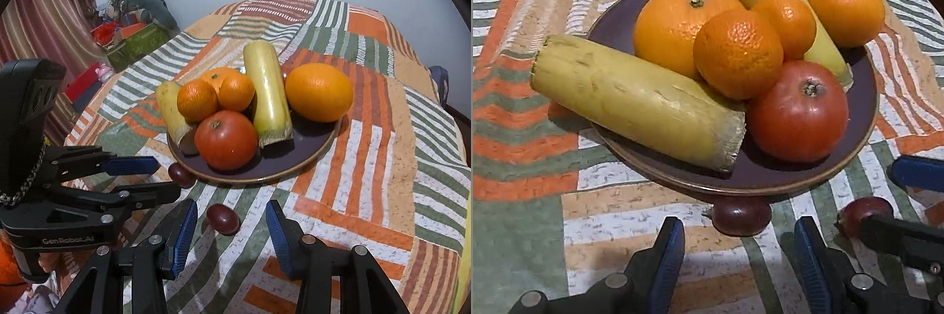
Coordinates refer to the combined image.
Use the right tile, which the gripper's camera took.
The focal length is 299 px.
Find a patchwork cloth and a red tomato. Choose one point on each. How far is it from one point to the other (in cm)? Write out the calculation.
Patchwork cloth: pixel (497, 126), depth ≈ 13.6 cm
Red tomato: pixel (799, 115), depth ≈ 12.3 cm
Difference across the image ≈ 17.2 cm
Depth difference = 13.6 − 12.3 = 1.3 cm
Distance = √(difference across the image² + depth difference²) = √(17.2² + 1.3²) = 17.2 cm
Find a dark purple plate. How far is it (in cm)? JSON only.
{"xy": [862, 108], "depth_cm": 17.3}
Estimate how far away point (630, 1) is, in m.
0.190
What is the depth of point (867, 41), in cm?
18.2
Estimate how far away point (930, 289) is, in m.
0.126
